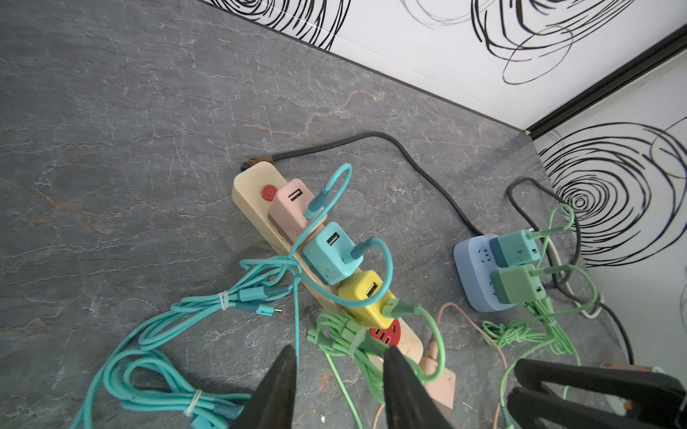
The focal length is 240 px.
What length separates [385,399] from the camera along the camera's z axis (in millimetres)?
88

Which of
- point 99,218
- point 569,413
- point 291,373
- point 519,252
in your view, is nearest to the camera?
point 291,373

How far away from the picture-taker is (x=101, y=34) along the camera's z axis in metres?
0.249

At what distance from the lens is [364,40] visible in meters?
0.432

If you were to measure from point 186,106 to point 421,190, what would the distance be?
1.073 feet

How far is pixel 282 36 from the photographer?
1.204ft

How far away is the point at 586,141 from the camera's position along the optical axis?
23.43 inches

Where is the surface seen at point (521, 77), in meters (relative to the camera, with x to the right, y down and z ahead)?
(0.399, -0.289, 0.530)

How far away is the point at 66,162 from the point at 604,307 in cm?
83.1

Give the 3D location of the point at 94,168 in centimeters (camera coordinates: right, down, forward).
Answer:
(-21.2, -3.9, 20.6)

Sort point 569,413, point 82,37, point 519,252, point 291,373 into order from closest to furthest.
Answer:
point 291,373 < point 569,413 < point 82,37 < point 519,252

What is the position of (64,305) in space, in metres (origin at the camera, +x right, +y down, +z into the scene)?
(-0.197, 0.059, 0.171)

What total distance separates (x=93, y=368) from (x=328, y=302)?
17.5 cm

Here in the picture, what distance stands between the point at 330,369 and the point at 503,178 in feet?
1.630

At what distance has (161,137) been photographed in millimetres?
239

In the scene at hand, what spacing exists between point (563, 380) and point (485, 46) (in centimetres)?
52.6

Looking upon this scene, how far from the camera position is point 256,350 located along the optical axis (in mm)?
211

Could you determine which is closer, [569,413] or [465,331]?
[569,413]

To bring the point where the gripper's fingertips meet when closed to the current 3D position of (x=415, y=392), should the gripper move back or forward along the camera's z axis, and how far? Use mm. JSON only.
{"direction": "back", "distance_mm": 27}

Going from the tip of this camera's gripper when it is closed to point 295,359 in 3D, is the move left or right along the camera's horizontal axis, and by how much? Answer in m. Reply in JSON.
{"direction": "left", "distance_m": 0.017}

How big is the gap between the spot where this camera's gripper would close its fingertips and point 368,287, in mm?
96

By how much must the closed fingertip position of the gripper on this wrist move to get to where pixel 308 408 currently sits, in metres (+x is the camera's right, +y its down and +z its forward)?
(-0.029, 0.109, 0.117)

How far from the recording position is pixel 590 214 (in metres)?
0.578

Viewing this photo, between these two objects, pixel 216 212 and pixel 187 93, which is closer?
pixel 216 212

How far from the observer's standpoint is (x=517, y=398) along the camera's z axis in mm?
148

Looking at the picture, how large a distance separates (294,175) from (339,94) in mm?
167

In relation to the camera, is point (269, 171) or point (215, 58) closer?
point (269, 171)
